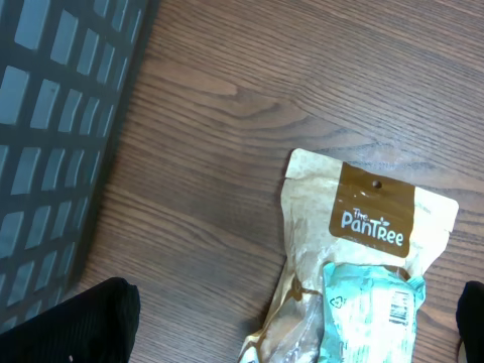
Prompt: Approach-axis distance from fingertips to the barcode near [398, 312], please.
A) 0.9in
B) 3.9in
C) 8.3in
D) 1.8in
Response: B

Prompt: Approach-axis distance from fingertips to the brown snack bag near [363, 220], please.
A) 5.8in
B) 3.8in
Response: A

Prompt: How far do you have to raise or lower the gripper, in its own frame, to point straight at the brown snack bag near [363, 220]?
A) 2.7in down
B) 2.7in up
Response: A

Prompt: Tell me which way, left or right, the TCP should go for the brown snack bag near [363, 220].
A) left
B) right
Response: B

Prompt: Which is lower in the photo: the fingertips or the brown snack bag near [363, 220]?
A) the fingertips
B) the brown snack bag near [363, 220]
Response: A

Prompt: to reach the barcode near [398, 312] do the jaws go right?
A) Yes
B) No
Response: A

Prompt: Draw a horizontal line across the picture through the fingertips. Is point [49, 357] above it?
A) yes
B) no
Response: B

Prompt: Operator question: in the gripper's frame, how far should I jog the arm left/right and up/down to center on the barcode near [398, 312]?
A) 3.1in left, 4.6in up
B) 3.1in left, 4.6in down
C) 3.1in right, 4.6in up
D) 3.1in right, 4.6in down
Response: D

